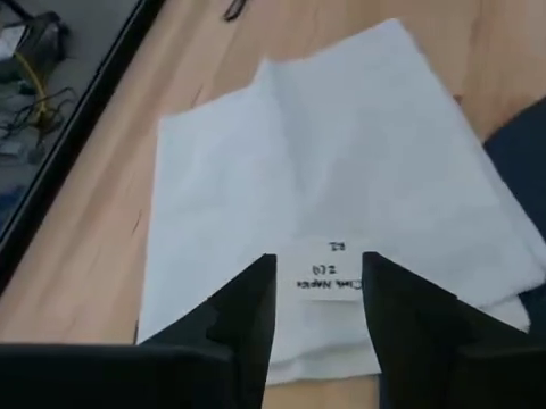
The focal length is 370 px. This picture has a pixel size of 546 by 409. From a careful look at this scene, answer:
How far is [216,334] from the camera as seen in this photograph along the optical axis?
0.061 meters

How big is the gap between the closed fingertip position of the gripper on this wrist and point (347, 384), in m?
0.113

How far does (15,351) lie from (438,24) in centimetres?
31.8

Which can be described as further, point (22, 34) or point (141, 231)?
point (22, 34)

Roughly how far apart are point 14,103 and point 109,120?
99.43 inches

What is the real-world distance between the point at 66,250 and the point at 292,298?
22.6cm

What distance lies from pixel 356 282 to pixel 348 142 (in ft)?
0.335

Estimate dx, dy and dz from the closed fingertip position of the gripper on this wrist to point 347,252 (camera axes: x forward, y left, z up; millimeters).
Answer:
(107, -30, -8)

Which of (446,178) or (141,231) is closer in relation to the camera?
(446,178)

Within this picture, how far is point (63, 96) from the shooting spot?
7.212 ft

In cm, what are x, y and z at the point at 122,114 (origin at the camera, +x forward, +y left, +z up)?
(39.5, 15.9, 9.5)

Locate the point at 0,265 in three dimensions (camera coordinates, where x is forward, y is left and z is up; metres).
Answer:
(0.347, 0.251, -0.056)

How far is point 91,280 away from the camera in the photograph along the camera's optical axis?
304 mm

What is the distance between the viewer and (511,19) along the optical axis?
248mm

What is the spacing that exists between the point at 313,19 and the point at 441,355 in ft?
1.108

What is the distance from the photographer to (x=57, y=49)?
248.0 centimetres

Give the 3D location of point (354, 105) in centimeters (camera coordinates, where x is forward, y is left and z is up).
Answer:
(27.2, -6.1, 7.4)

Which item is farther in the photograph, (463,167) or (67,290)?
(67,290)

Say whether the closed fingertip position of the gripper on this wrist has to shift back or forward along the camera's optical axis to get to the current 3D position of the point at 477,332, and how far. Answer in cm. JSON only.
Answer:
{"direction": "back", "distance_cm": 5.0}

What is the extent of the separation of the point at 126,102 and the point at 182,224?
0.190 metres

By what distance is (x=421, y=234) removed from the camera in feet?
0.680

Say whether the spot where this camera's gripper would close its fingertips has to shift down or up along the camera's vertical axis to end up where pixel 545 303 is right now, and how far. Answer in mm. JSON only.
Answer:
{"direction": "down", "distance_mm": 27}

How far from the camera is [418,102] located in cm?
24.9

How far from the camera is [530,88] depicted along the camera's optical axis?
22.0cm

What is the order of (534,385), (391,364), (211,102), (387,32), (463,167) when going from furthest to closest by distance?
(211,102), (387,32), (463,167), (391,364), (534,385)

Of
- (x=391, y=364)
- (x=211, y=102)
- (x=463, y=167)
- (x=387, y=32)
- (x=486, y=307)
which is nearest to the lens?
(x=391, y=364)

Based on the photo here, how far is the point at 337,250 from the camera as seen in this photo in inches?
8.58
